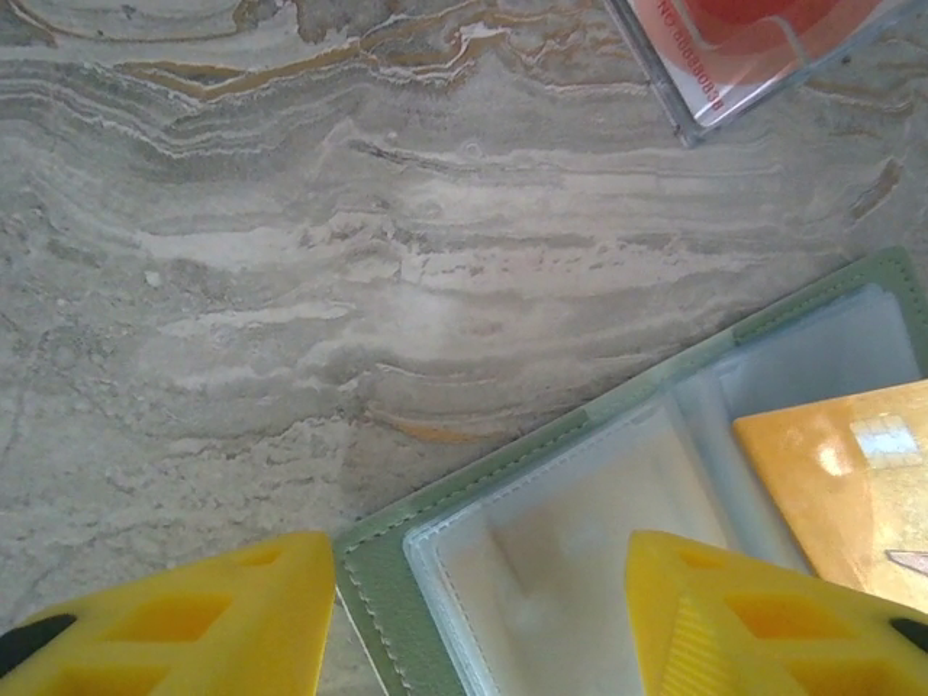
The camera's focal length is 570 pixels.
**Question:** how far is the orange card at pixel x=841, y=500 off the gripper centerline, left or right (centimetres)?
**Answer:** 7.5 cm right

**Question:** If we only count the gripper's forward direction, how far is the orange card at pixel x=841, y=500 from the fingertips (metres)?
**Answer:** around 0.023 m

